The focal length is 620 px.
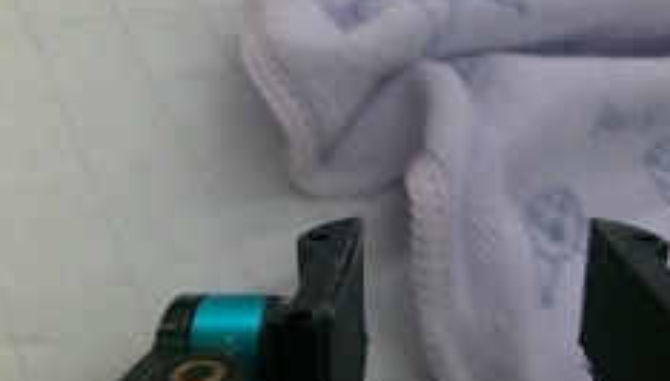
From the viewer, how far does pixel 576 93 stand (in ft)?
0.48

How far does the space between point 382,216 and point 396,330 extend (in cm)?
2.7

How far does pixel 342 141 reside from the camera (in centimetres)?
13.1

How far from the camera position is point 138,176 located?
132mm

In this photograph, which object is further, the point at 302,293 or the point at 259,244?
the point at 259,244

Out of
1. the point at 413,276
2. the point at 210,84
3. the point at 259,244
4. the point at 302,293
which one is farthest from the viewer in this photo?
the point at 210,84

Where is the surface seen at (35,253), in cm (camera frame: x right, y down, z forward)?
(-5.3, 1.2, 11.7)

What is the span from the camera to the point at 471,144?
0.12 metres

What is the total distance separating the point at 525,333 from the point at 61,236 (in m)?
0.09

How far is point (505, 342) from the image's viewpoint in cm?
9.5

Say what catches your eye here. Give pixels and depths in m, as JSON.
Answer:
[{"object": "cloth", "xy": [665, 81], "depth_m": 0.165}]

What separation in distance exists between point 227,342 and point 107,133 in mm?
76

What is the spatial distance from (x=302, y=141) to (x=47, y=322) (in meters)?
0.06

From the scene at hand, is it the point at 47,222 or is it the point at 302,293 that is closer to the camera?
the point at 302,293

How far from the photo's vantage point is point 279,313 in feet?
0.24

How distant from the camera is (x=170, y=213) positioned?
128 mm

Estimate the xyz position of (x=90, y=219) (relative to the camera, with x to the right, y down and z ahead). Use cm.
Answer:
(-4.5, 0.6, 12.4)

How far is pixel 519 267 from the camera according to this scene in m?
0.11
